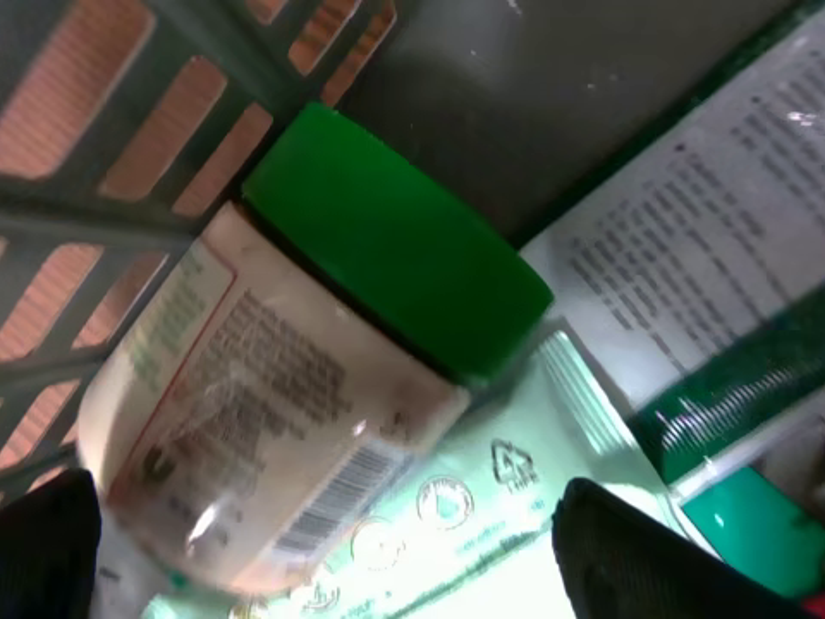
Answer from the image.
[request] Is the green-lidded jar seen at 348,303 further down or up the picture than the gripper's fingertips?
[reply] up
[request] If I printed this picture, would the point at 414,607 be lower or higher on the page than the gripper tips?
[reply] lower
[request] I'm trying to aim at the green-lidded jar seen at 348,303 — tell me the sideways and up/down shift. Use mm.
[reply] right: 4 millimetres, up: 32 millimetres
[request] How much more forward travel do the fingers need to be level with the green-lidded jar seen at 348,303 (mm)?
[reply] 14 millimetres
